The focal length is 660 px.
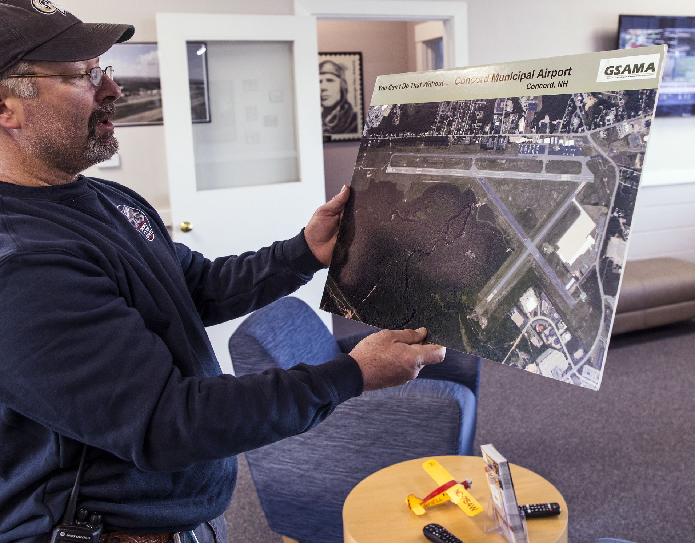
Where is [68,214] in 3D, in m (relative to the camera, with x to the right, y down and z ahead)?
(-0.41, -0.08, 0.95)

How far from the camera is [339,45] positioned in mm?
6269

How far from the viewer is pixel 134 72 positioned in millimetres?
3448

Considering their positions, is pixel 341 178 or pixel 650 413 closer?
pixel 650 413

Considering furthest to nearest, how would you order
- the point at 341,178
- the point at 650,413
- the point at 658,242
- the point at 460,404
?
the point at 341,178
the point at 658,242
the point at 650,413
the point at 460,404

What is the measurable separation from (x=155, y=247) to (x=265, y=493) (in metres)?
1.31

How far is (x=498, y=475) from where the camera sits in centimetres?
146

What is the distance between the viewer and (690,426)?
9.83 ft

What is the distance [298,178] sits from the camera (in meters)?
3.82

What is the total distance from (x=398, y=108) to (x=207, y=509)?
774mm

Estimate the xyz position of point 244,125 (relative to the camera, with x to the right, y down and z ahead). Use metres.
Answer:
(-0.58, -0.82, 3.67)

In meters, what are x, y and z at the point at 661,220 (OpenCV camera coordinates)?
(2.35, -0.39, 4.93)

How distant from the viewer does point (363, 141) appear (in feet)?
4.19

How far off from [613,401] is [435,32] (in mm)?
3895

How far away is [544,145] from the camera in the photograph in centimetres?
99

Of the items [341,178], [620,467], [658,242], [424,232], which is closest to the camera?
[424,232]

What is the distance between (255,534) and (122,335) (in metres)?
1.77

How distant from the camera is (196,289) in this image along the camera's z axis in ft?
4.44

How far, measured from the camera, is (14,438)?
3.05 ft

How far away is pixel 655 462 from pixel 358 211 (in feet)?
6.90

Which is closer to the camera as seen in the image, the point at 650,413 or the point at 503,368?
the point at 650,413

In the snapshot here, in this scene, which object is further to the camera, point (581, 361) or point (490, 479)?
point (490, 479)

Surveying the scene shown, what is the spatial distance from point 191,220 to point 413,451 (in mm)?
1930
